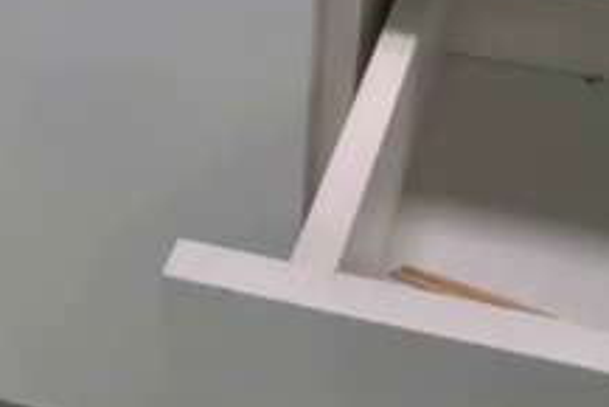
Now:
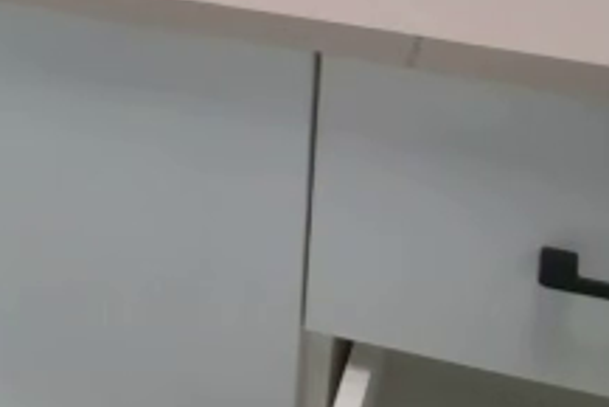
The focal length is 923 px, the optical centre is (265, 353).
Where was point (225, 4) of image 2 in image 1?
out of view
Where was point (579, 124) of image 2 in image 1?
out of view
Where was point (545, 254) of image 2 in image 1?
out of view
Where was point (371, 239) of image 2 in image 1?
out of view
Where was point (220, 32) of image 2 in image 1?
out of view
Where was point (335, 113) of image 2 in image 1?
out of view
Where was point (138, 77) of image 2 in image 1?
out of view
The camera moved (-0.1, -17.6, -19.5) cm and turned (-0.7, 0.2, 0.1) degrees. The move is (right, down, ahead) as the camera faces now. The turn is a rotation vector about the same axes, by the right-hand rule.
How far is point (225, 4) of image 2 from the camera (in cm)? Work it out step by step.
Same point in image 1: out of view, so can't triangulate
Depth by eye ≈ 44.9 cm
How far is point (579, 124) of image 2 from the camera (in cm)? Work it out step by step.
Same point in image 1: out of view, so can't triangulate
Depth by eye ≈ 45.7 cm
